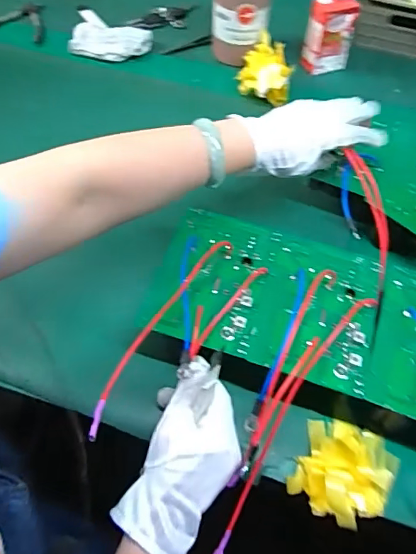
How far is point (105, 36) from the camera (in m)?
0.77
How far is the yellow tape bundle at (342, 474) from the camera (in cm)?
41.2
